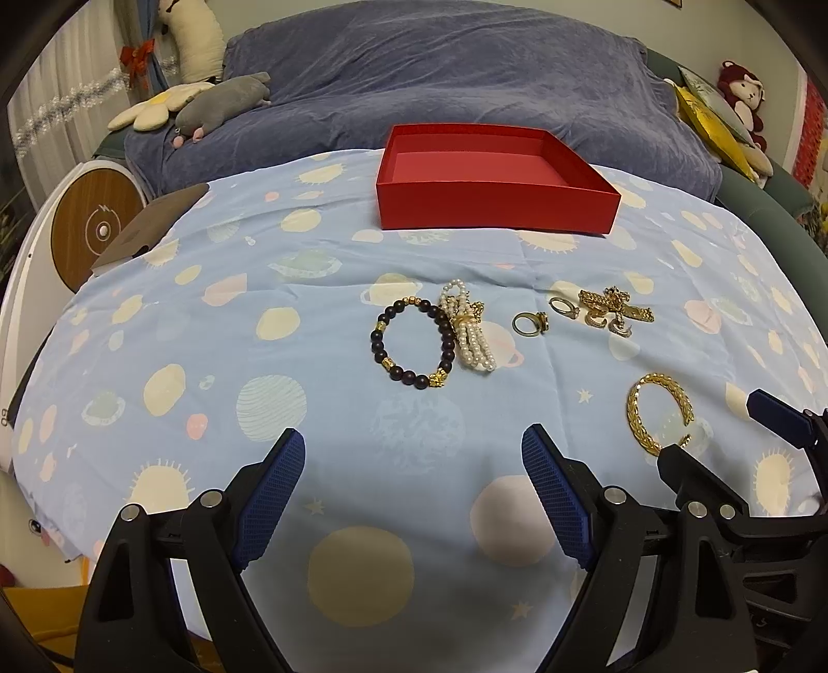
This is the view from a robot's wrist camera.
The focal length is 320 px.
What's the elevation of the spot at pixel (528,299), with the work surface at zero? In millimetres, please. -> Roughly 0 mm
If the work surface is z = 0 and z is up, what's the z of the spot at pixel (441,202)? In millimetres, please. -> Roughly 27 mm
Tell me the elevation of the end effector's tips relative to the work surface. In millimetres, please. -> Roughly 38 mm
